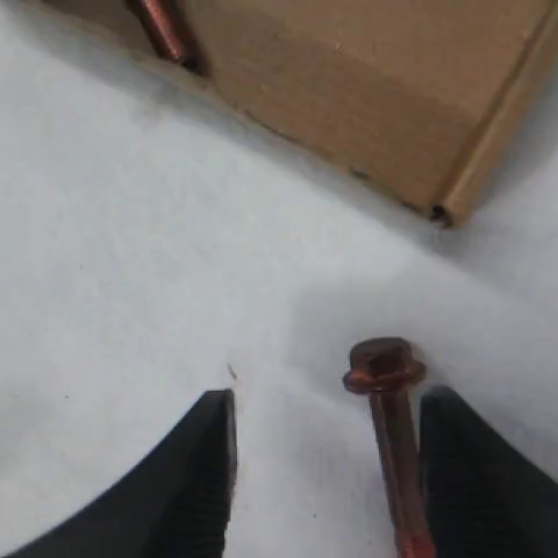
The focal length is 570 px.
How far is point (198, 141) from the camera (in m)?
0.157
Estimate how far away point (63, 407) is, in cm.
16.6
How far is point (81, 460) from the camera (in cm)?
16.6
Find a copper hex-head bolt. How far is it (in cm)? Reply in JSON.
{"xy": [392, 442], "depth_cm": 14.2}
